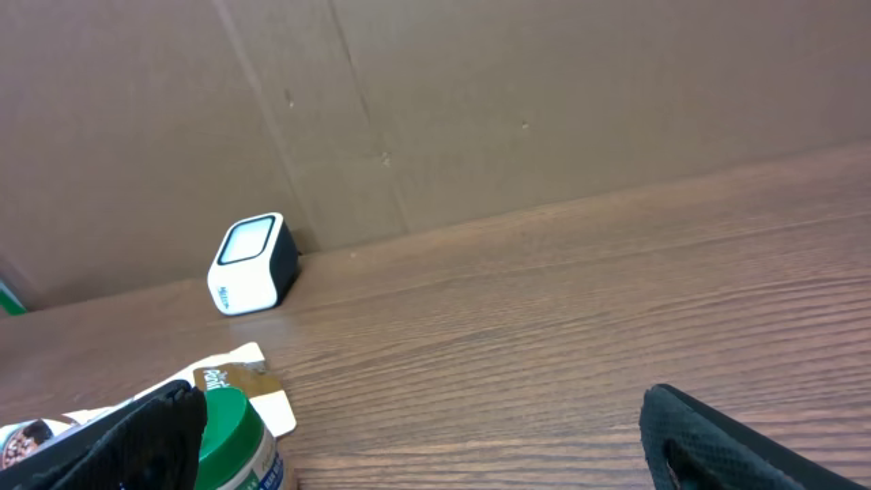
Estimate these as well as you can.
1. What lateral and vertical jog brings the TCP onto the line toward the green-lidded jar? No need to be exact.
left: 111 mm, down: 149 mm
2. How far does the arm still need to advance before the fingertips are even with the green-lidded jar? No need to be exact.
106 mm
